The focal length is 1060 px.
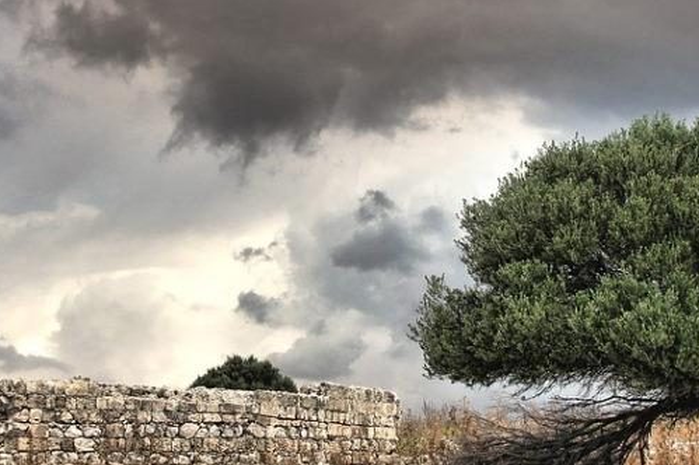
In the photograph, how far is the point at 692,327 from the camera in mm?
13694

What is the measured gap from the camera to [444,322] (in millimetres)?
16436

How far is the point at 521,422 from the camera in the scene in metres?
17.0

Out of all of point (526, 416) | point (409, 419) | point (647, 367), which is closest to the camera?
point (647, 367)

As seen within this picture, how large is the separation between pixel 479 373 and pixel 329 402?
367 inches

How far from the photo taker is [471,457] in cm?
1662

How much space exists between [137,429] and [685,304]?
40.8 ft

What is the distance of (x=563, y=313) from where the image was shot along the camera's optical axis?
47.8 feet

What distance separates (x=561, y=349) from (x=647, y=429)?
2517 mm

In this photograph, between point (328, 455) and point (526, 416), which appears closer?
point (526, 416)

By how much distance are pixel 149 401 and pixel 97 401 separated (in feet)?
3.40

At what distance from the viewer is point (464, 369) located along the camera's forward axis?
16.1 metres

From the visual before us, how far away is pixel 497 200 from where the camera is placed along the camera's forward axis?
16.6m

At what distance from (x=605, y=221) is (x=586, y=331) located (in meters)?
1.89

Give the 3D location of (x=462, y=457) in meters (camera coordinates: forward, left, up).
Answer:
(16.76, -1.82, -3.60)

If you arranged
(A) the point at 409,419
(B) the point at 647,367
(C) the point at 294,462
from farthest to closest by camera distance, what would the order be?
(A) the point at 409,419, (C) the point at 294,462, (B) the point at 647,367

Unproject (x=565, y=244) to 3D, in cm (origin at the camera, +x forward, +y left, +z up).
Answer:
(1516, -314, -18)

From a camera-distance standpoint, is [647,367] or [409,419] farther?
[409,419]

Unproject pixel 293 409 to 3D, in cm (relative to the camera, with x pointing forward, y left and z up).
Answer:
(2405, 124, -401)

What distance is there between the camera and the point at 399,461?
21897 mm

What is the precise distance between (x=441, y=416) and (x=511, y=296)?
1576 cm

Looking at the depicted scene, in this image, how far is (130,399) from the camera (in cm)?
2234
